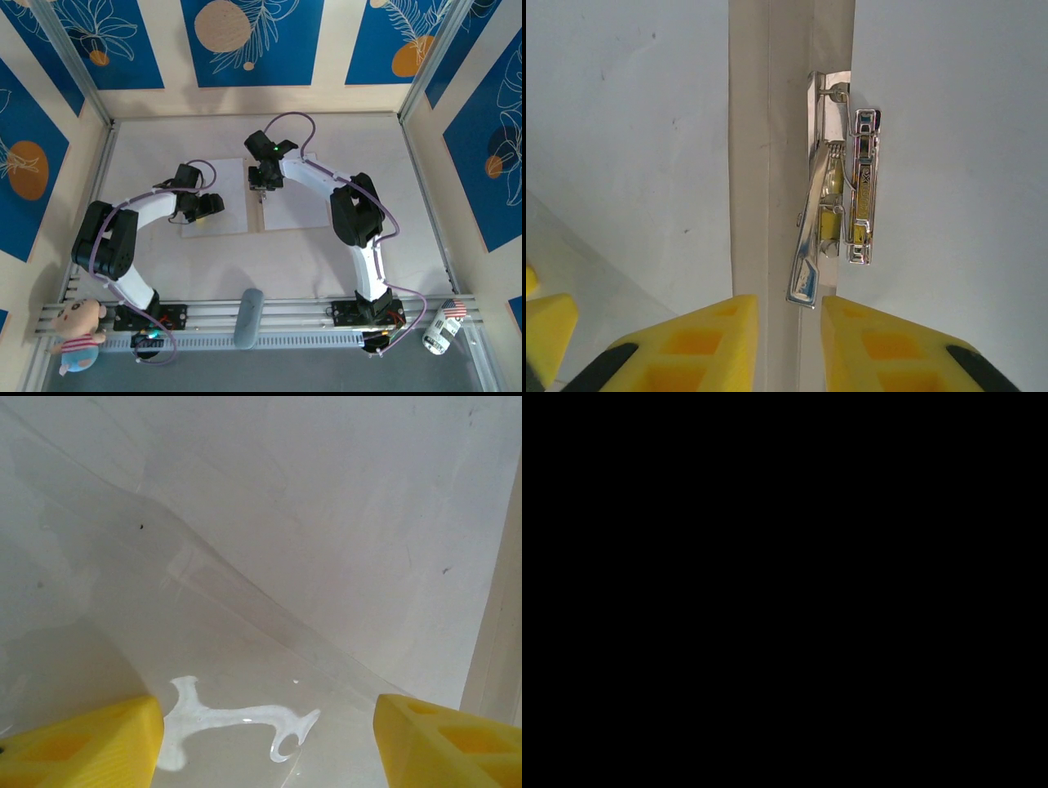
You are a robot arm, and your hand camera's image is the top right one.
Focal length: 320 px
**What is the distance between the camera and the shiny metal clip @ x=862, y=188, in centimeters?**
15cm

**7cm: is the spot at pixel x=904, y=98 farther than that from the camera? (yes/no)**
yes

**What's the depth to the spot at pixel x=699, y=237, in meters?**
0.17m

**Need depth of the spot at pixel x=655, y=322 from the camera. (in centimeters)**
19cm

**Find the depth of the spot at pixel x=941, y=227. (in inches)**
6in

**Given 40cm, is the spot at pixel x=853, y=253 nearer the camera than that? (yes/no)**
yes

